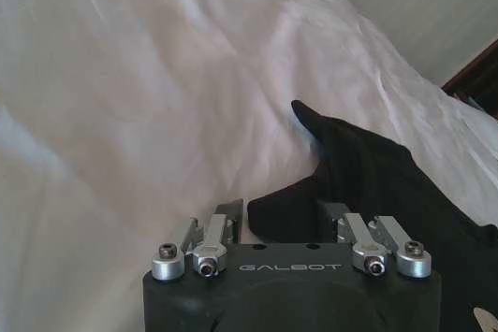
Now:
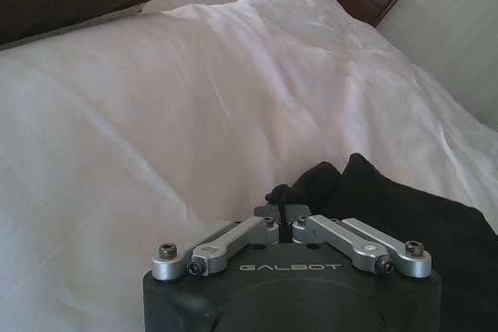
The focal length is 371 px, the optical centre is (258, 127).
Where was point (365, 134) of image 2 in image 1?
[292, 66]
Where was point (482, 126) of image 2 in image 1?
[423, 79]
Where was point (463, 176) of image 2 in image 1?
[395, 116]
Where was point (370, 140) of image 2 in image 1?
[297, 72]
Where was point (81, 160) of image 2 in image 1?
out of view
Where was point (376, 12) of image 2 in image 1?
out of view
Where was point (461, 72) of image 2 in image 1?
[409, 30]
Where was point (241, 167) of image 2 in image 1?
[109, 74]
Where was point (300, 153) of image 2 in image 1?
[202, 72]
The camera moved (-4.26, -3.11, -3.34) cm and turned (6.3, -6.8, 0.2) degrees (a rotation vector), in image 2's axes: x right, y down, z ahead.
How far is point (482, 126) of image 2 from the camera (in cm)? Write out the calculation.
Same point in image 1: (423, 79)
Lens distortion: small
Corrected for the turn = (423, 79) rotated by (-6.3, 6.8, -0.2) degrees = (477, 118)
Parallax in y = 118 - 126 = -8 px, too small to triangulate
Depth ≈ 133.2 cm
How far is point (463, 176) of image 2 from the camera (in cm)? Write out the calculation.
Same point in image 1: (395, 116)
Lens distortion: small
Corrected for the turn = (395, 116) rotated by (-6.3, 6.8, -0.2) degrees = (448, 157)
Parallax in y = 157 - 176 = -19 px
Pixels from centre = 157 - 127 = 30 px
Depth = (focal length · move down - pixels from centre · move ahead) / parallax = (371 · (-3.11) - 30 · (-3.34)) / (-19) = (-1153.81 - (-100.2)) / (-19) = -1053.61 / (-19) = 55.5 cm
